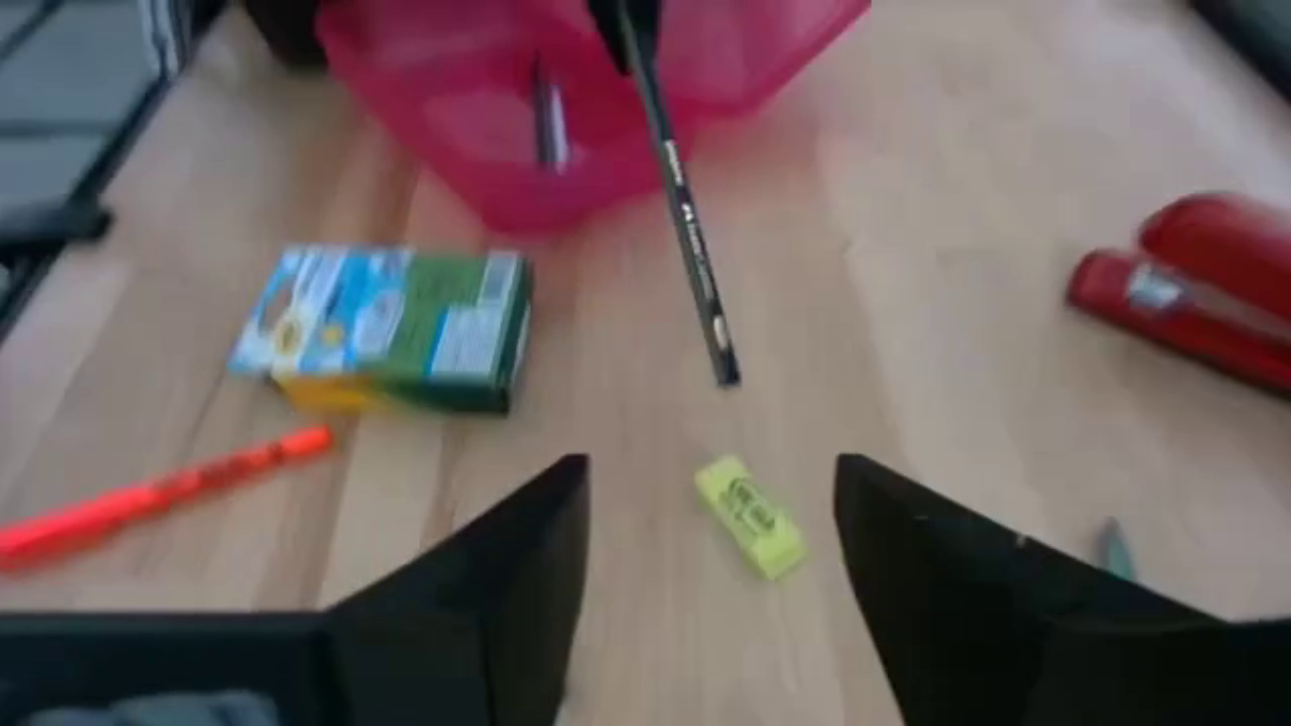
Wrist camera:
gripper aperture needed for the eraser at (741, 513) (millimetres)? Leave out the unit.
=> 21
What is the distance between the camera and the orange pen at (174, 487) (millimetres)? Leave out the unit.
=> 260
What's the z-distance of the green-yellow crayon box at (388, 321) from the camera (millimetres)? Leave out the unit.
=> 281
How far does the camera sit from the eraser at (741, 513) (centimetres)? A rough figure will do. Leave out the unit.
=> 25
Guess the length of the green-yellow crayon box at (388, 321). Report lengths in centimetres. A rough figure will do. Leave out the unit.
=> 12
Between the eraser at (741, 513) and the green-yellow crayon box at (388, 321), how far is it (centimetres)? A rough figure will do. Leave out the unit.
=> 17
